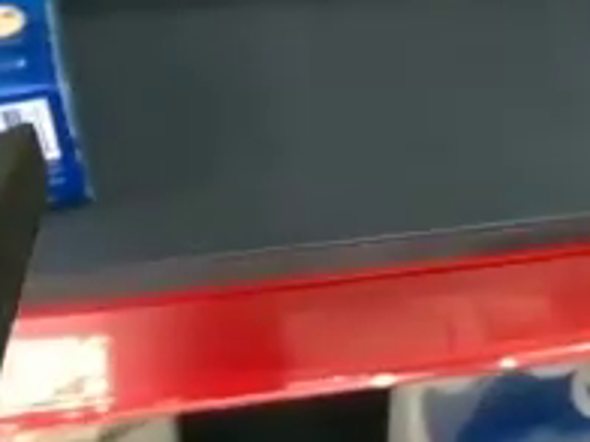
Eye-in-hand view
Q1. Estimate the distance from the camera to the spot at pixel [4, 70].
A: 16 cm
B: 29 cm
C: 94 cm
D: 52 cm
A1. B

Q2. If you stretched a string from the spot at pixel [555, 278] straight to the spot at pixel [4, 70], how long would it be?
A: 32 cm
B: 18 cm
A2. B

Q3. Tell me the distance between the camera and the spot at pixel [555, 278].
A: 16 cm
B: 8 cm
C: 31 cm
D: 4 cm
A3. C

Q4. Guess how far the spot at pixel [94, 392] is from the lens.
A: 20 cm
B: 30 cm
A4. B

